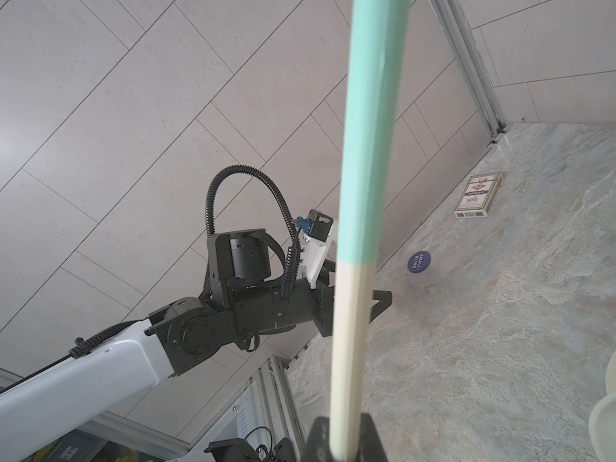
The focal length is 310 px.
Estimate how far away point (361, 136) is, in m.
0.050
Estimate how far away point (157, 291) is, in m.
0.611
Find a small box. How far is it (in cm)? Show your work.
Location: (480, 189)
Edge pixels: (469, 217), (487, 173)
Apparent size = sqrt((487 - 469)^2 + (217 - 173)^2) = 48 px
Physical size: about 9.8 cm
Distance = focal length * physical size / apparent size = 310 * 9.8 / 48 = 63.3 cm
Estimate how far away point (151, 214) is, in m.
0.564
